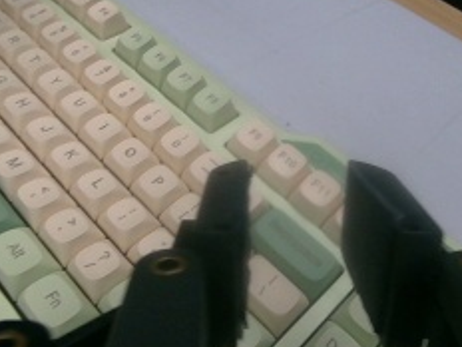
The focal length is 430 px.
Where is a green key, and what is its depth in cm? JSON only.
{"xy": [285, 242], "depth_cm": 16.4}
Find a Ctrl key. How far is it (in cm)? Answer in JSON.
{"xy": [52, 302], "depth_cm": 14.0}
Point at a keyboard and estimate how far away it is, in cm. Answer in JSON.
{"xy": [44, 130], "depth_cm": 18.2}
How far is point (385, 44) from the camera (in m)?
0.33
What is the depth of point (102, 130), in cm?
18.6
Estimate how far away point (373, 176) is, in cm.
9.5
